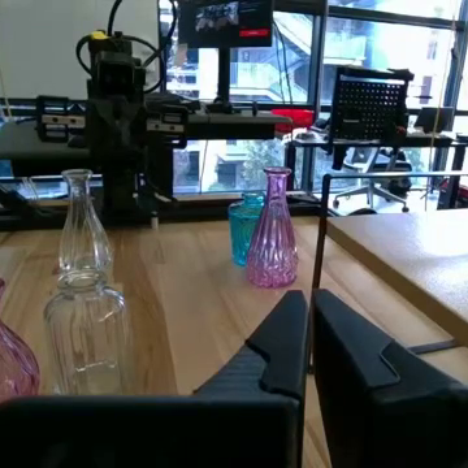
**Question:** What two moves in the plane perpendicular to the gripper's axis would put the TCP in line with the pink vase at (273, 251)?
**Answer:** 0.005 metres to the left, 0.148 metres down

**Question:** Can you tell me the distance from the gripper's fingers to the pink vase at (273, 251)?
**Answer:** 0.416 metres

